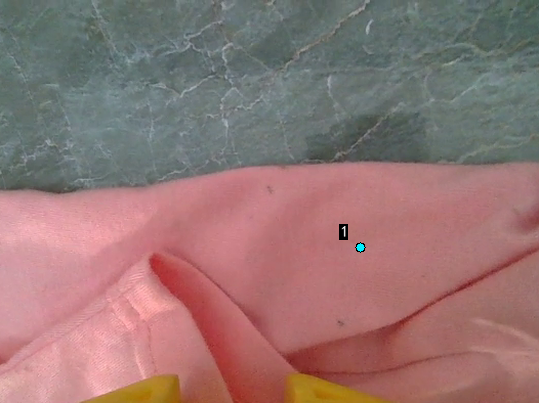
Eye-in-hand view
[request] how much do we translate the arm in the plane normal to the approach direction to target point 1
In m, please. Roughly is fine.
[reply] right by 0.03, then up by 0.03
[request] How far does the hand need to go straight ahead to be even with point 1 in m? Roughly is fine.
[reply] 0.02
